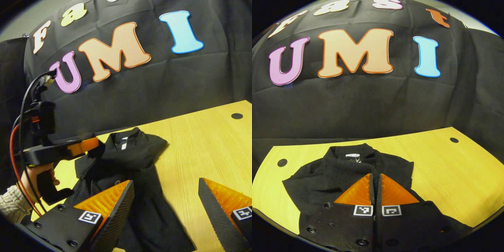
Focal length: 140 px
**9.5 inches: is the black garment at (137, 189) farther than that from the camera?**
yes

**i need the depth for the spot at (120, 58)
Tell me briefly.**
Somewhere near 25.9 inches.

**What depth does the camera see the spot at (163, 32) at? Answer in a sentence.**
Its depth is about 20.7 inches.

